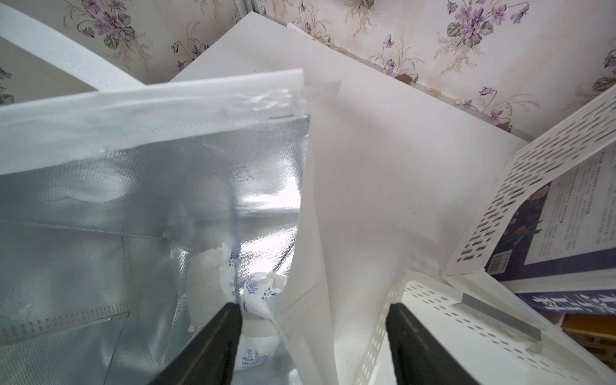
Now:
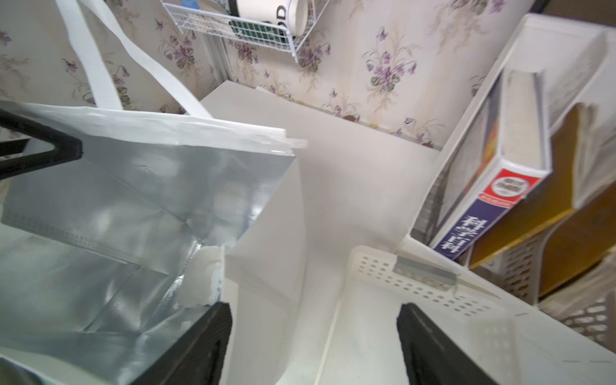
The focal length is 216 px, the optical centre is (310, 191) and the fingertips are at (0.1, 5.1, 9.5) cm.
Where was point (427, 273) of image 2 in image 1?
[503, 324]
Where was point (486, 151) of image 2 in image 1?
out of view
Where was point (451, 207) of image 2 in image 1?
[570, 256]
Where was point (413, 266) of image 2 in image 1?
[485, 311]
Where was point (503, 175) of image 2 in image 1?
out of view
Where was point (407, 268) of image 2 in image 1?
[476, 312]
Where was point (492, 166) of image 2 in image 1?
out of view
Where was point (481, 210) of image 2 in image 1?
out of view
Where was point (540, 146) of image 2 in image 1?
out of view
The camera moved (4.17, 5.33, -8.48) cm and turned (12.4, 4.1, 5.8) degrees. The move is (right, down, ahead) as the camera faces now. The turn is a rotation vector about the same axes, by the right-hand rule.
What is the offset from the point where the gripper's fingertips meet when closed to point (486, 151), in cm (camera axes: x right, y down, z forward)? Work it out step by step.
In image 1: out of view, so can't triangulate
Estimated depth ~ 22.5 cm
Right of the camera ~ 18.4 cm
Down from the camera ~ -3.8 cm
From the fingertips = (right, down, depth) - fingertips = (18.4, -3.8, 22.5) - (0.1, 5.1, 9.5) = (18.3, -8.9, 13.0) cm
Between the fingers? no
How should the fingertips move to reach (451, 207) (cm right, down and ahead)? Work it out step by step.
In image 1: (570, 256)
Lens distortion: small
With the camera's turn undone = (570, 256) rotated by (-12.4, -4.1, -5.8) degrees = (560, 276)
Parallax in x = 560 - 451 = 109 px
Pixels from centre = 560 - 310 = 250 px
Depth = (focal length * move right - pixels from centre * move ahead) / parallax = (216 * 4.17 - 250 * (-8.48)) / 109 = (900.72 - (-2120)) / 109 = 3020.72 / 109 = 27.7 cm
Right of the camera = (x - centre x) * depth / focal length = (451 - 310) * 27.7 / 216 = 18.1 cm
Down from the camera = (y - centre y) * depth / focal length = (207 - 191) * 27.7 / 216 = 2.1 cm
From the fingertips = (right, down, depth) - fingertips = (18.1, 2.1, 27.7) - (0.1, 5.1, 9.5) = (18.0, -3.0, 18.2) cm
Between the fingers? no
